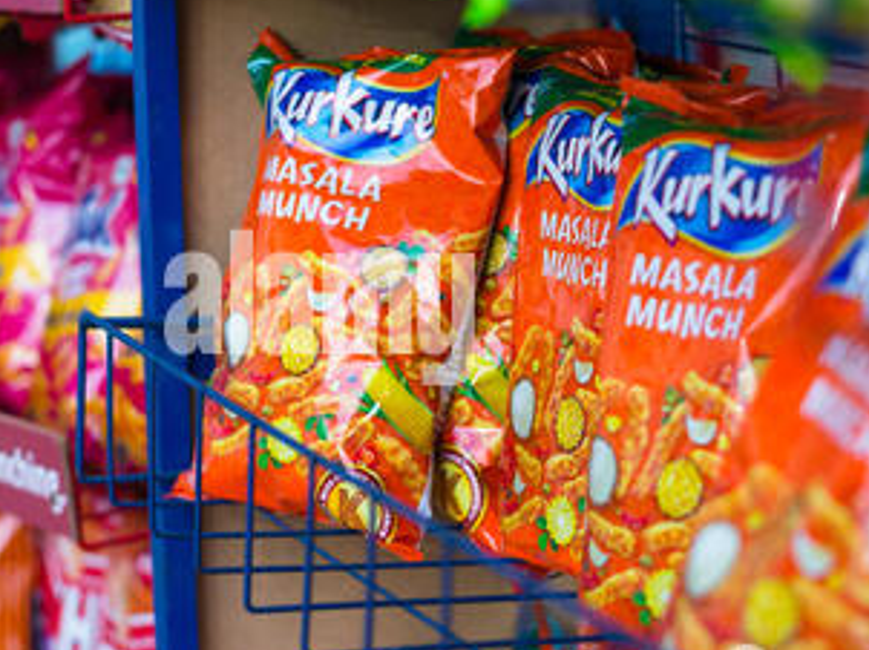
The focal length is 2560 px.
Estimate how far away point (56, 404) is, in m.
1.430
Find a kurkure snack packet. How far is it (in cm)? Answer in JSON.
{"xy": [697, 312], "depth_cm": 96.3}
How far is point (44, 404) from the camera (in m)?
1.444
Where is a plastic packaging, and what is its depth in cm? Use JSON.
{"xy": [355, 280], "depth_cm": 112.3}
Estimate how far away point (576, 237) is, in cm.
106.6
